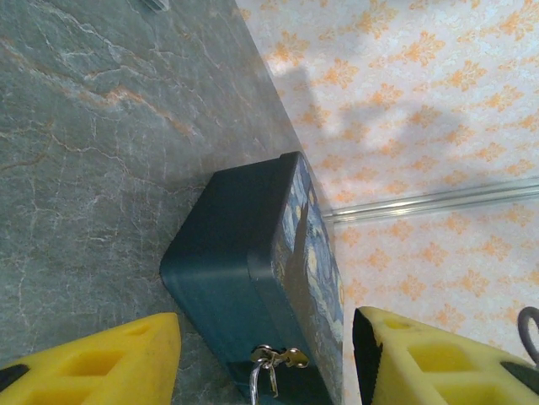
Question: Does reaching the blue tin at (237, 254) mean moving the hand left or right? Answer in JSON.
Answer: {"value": "left"}

